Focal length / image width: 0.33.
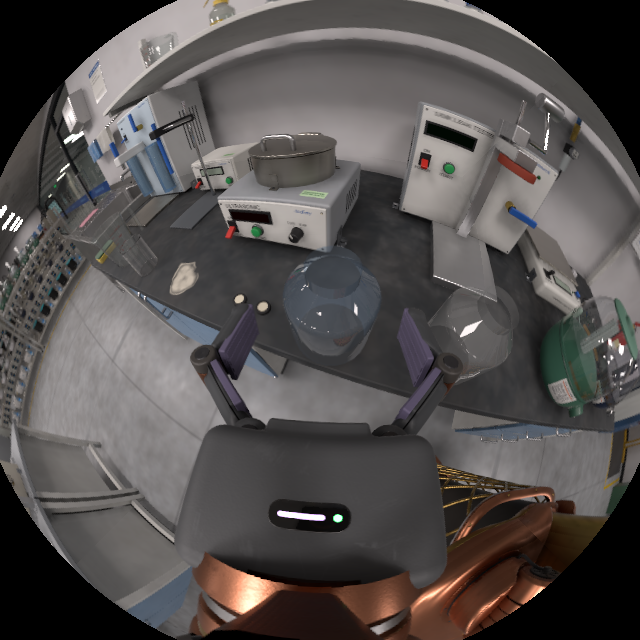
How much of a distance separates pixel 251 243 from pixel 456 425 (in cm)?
107.7

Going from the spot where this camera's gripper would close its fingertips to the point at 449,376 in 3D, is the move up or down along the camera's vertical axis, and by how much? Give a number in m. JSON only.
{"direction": "down", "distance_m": 0.026}

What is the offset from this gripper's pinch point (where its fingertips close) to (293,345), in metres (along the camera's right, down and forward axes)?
(-0.045, 0.039, 0.181)

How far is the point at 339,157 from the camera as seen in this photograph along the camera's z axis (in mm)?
611

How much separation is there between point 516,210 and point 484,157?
132mm

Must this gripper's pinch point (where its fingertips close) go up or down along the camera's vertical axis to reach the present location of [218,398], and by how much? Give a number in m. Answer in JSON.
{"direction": "down", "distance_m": 0.035}

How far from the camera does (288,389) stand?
1113 millimetres

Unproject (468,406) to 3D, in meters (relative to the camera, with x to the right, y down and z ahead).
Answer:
(0.235, 0.137, 0.257)

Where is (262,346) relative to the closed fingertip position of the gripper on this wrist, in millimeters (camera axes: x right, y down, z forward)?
(-97, 42, 191)

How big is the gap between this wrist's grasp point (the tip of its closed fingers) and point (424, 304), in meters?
0.28

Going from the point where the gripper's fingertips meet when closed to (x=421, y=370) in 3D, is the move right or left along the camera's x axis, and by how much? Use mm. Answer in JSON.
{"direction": "right", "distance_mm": 46}

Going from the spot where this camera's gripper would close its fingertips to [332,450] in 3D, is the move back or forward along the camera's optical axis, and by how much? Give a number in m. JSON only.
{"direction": "back", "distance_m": 0.089}

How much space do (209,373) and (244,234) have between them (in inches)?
15.65

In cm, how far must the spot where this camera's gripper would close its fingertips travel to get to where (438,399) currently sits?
8.2

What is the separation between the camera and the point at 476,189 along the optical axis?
299 mm

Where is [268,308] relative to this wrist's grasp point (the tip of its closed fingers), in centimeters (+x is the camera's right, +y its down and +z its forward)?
(-9.0, -1.9, 20.5)

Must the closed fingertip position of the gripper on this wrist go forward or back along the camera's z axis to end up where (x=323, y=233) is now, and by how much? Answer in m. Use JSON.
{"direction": "forward", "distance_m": 0.206}

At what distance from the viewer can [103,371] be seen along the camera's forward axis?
1132 millimetres

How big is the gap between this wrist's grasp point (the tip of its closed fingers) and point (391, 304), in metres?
0.24

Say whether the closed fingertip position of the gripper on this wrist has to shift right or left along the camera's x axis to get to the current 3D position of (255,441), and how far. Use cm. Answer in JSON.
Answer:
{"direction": "left", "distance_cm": 2.3}
